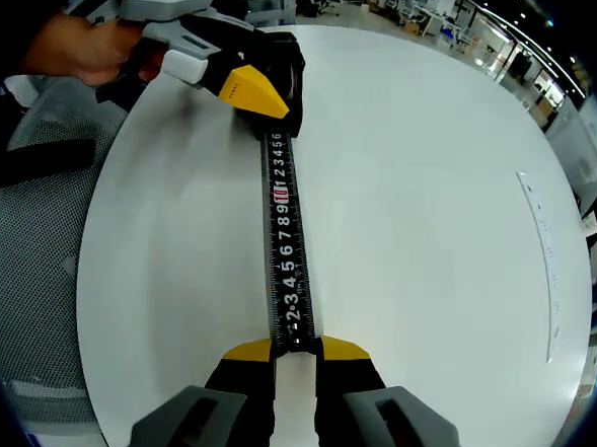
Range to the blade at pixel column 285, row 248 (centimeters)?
12.5 centimeters.

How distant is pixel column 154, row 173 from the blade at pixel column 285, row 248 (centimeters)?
Roughly 15.3 centimeters.

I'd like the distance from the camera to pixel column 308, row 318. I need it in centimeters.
11.0 centimeters or so.

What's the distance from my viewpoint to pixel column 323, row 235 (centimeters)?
Close to 15.0 centimeters.

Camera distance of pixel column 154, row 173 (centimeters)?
It's about 17.0 centimeters away.

